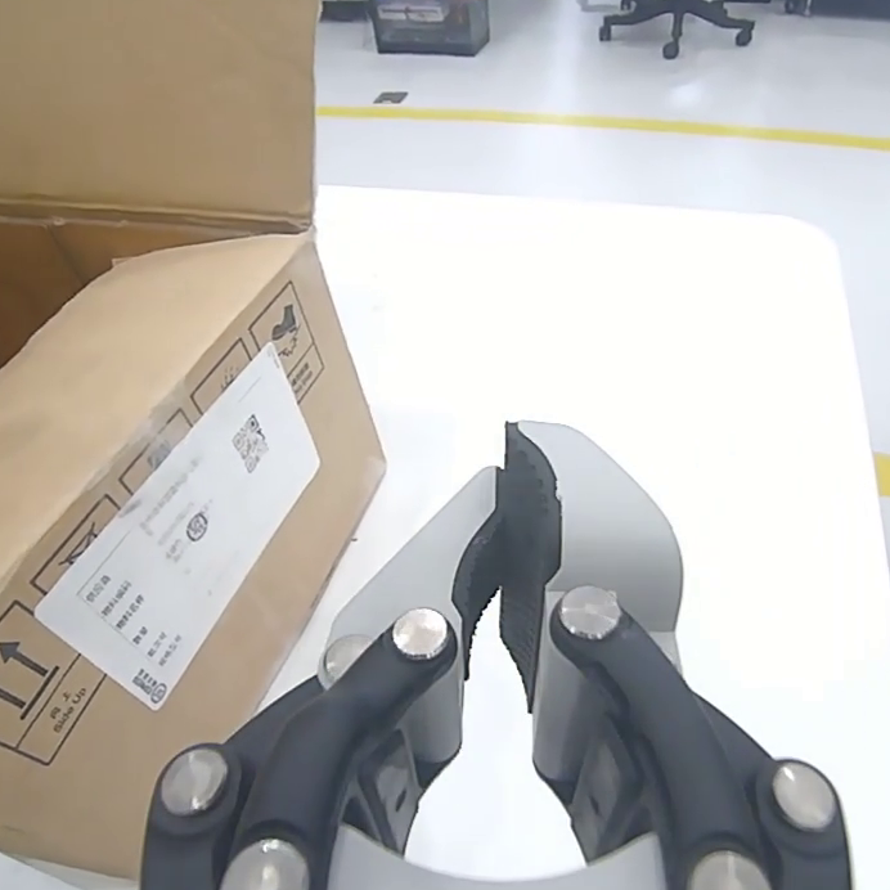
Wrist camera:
The longest side of the white label @ column 154, row 581 is approximately 5.0 inches.
